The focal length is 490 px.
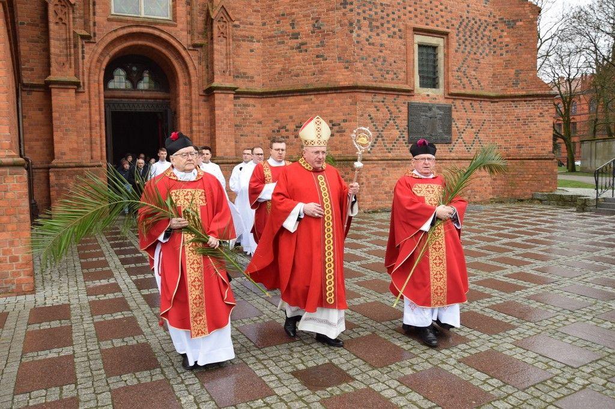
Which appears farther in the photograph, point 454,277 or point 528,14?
point 528,14

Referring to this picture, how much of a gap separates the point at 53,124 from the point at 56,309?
8.32m

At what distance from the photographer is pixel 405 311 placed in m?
4.84

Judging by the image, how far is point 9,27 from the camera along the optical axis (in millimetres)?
9055

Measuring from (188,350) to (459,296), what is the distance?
2570 mm

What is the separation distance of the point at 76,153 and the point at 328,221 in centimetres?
1042

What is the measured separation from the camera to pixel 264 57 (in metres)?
14.6

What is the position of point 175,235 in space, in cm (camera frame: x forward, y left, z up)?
(419, 112, -27)

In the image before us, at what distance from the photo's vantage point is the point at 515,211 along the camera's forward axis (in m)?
14.7

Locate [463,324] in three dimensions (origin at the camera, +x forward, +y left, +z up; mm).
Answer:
(5219, -1653, -1271)

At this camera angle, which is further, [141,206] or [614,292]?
[614,292]

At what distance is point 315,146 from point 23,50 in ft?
37.2

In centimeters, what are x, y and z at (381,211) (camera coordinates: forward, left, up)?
(1465, -219, -22)

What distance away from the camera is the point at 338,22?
45.5 feet

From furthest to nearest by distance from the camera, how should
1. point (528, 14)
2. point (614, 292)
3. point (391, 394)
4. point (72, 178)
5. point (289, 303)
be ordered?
point (528, 14) → point (72, 178) → point (614, 292) → point (289, 303) → point (391, 394)

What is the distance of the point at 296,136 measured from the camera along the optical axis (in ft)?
47.8

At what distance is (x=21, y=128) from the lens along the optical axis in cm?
1243

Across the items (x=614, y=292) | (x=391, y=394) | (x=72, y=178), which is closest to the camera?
(x=391, y=394)

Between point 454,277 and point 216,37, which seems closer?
point 454,277

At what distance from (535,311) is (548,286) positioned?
119 centimetres

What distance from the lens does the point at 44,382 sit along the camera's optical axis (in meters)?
3.92

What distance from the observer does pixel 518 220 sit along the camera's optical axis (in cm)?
1267

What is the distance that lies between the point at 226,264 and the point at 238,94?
10947 millimetres
